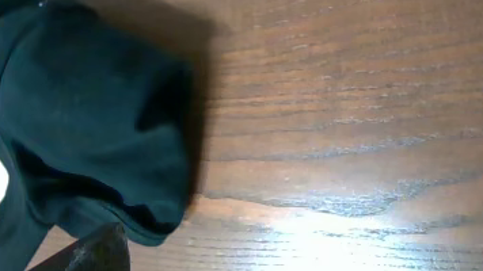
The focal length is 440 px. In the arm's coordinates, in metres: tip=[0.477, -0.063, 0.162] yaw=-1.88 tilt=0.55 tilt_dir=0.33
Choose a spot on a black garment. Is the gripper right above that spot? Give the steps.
Black garment: at (73, 95)
Spot straight below the gripper: (408, 157)
Gap right in the image ≈ -0.188 m
Gap up in the image ≈ 0.036 m
Image right, in the arm's axes = (cos(yaw), sin(yaw)) = (cos(-1.88), sin(-1.88)) = (-0.304, -0.953)
Image up, in the arm's axes = (-sin(yaw), cos(yaw)) = (0.953, -0.304)
Move = gap right × image right + gap up × image up = -0.188 × (-0.304, -0.953) + 0.036 × (0.953, -0.304) = (0.091, 0.168) m
Goal = tip + move = (0.477, -0.063) + (0.091, 0.168) = (0.568, 0.105) m
Length of the move = √(0.091² + 0.168²) = 0.191 m
Lined up (within 0.02 m)? 0.191 ≥ 0.02, so no
